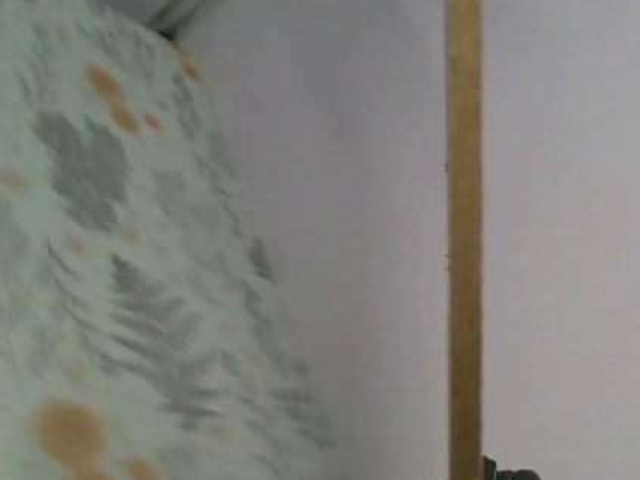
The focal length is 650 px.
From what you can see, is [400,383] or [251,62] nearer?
[400,383]

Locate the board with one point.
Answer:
(463, 193)

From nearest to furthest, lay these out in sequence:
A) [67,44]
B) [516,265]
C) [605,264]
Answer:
[605,264]
[516,265]
[67,44]

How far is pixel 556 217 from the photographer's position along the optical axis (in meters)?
0.528

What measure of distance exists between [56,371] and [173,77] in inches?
16.58

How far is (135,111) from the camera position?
70.2 centimetres

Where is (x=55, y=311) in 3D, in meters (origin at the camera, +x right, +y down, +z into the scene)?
(-0.181, 0.051, 0.496)

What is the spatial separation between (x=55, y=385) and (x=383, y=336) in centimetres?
28.2

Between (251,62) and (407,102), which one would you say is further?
(251,62)

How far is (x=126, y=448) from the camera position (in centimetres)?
46.8

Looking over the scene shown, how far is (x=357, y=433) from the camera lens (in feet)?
2.051

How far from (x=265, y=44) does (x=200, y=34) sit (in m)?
0.112

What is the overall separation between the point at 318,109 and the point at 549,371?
370 millimetres

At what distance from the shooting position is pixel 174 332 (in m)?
0.565

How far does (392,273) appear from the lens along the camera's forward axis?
24.61 inches

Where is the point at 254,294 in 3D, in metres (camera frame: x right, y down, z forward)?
(-0.061, 0.055, 0.672)

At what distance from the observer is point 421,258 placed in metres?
0.607

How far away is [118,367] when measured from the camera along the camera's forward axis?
0.506m
